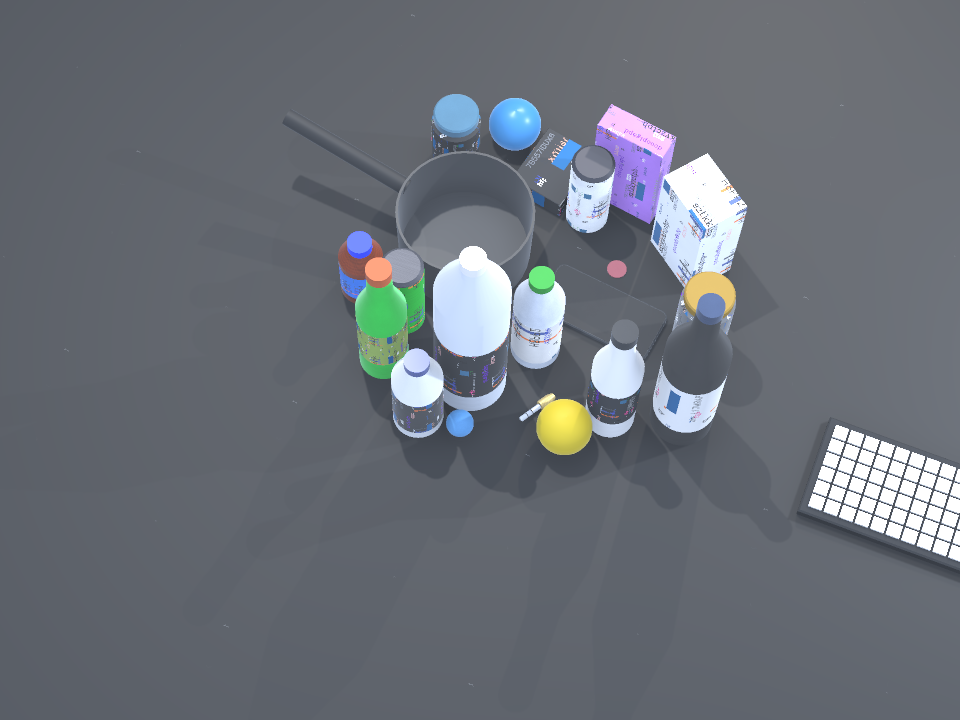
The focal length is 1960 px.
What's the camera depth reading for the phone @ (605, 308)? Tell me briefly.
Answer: The phone @ (605, 308) has a depth from the camera of 2.42 m.
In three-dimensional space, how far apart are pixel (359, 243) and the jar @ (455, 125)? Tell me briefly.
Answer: Taking depth into account, pixel (359, 243) and the jar @ (455, 125) are 0.20 m apart.
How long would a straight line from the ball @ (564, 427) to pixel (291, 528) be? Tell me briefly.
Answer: The distance separating the ball @ (564, 427) and pixel (291, 528) is roughly 0.34 m.
